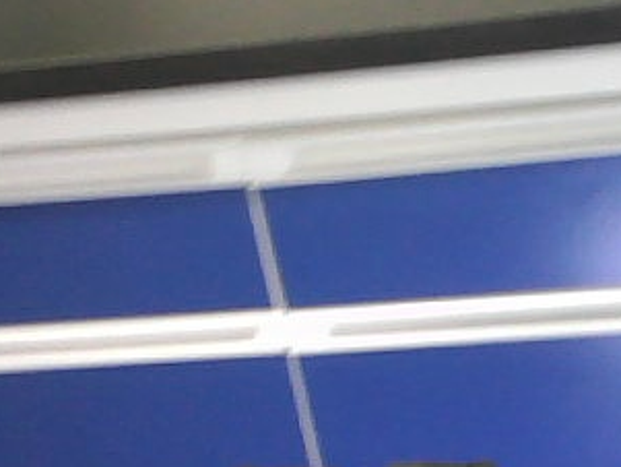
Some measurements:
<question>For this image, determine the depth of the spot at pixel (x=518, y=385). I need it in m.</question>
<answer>That's 0.723 m.</answer>
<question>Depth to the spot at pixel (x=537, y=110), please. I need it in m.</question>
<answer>Around 0.599 m.</answer>
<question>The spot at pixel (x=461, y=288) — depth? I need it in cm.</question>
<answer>Its depth is about 68.3 cm.</answer>
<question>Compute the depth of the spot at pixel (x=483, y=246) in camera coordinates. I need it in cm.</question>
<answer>The depth is 66.2 cm.</answer>
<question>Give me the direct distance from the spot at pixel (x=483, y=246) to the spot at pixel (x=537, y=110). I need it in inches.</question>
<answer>4.1 in</answer>
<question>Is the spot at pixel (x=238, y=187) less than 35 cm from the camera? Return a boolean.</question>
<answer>False</answer>
